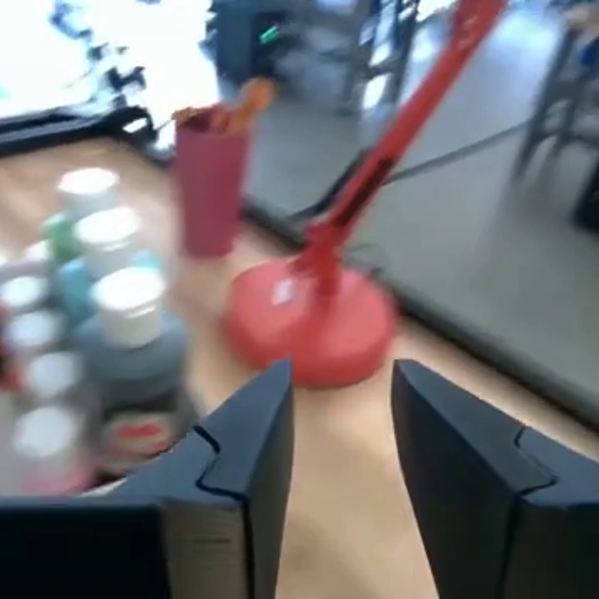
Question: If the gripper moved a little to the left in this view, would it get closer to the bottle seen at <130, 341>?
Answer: Yes

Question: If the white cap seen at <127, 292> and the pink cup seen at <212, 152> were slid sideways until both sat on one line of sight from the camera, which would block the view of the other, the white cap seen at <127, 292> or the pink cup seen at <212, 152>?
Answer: The white cap

